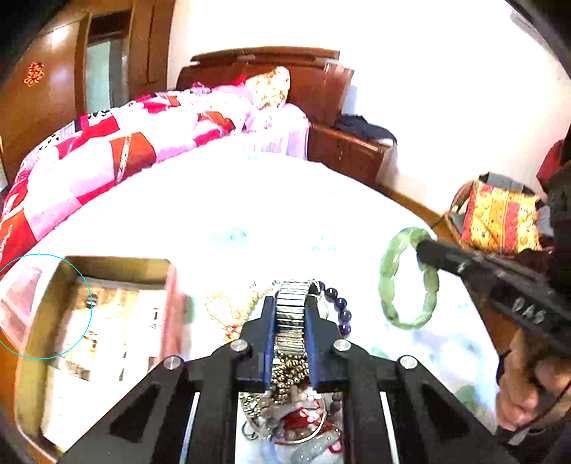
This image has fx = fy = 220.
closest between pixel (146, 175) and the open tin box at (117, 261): The open tin box at (117, 261)
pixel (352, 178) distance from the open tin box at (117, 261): 55.8 inches
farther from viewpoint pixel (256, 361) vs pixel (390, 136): Pixel (390, 136)
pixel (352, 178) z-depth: 53.8 inches
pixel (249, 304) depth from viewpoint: 7.9 inches
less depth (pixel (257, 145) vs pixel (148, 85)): Pixel (257, 145)
